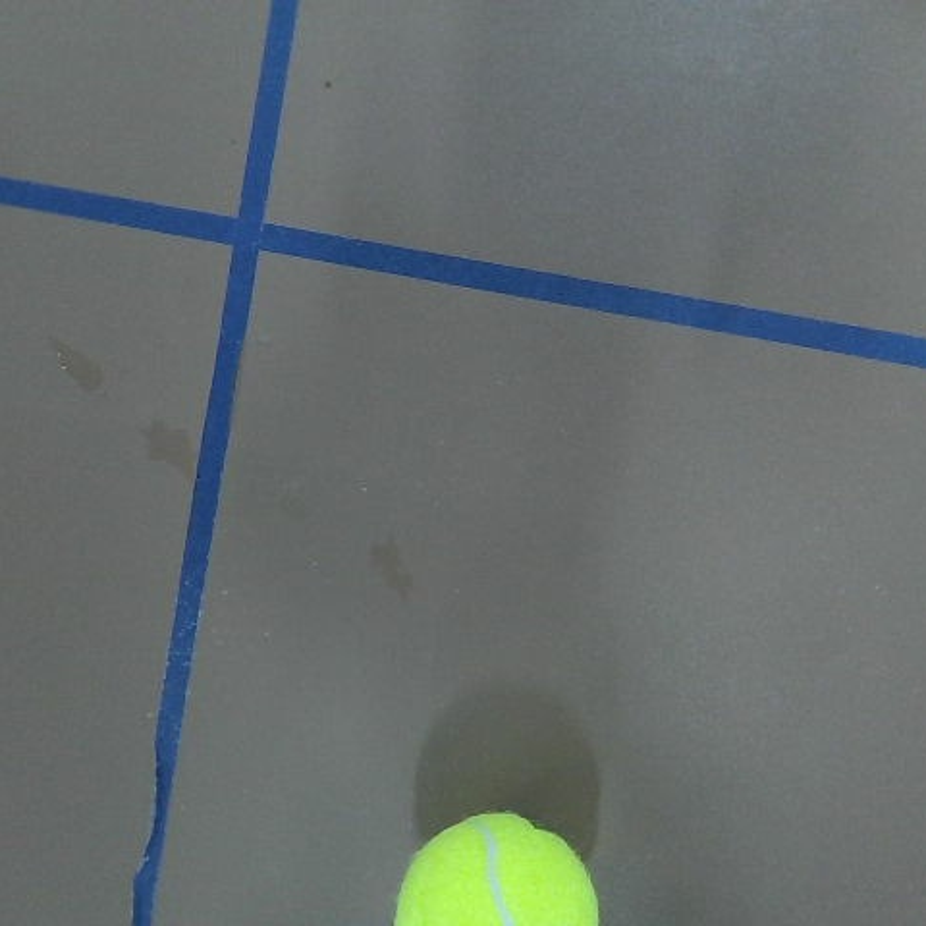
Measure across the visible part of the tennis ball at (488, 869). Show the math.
True size ≈ 6.2 cm
Endpoints: (408, 869), (587, 869)
Apparent size = 587 - 408 = 179 px
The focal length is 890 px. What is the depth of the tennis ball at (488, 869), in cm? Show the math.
Distance = focal length × true size / apparent size = 890 × 6.2 / 179 = 30.8 cm
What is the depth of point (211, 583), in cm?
34.6
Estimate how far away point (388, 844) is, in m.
0.35
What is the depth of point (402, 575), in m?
0.34
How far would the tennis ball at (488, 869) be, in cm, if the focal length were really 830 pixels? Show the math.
Distance = focal length × true size / apparent size = 830 × 6.2 / 179 = 28.7 cm
